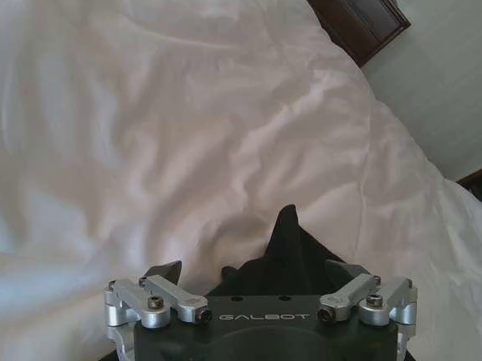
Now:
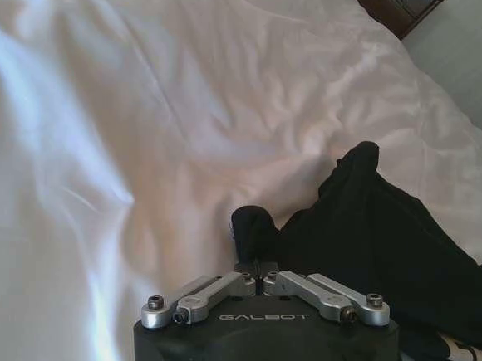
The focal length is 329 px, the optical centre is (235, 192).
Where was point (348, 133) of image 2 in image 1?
[259, 206]
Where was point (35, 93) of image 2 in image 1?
out of view
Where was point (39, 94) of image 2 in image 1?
out of view
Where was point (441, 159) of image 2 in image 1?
[384, 221]
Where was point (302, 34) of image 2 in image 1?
[223, 65]
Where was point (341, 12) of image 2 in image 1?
[294, 34]
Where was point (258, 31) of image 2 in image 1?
[135, 67]
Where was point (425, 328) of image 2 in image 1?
out of view
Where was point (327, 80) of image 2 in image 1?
[245, 128]
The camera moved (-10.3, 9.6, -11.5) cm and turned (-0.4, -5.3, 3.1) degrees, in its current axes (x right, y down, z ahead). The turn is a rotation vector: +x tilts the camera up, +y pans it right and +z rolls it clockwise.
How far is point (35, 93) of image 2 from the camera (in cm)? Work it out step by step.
In image 1: out of view, so can't triangulate
Depth ≈ 17.9 cm
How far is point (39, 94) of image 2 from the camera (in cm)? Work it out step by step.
In image 1: out of view, so can't triangulate
Depth ≈ 18.1 cm
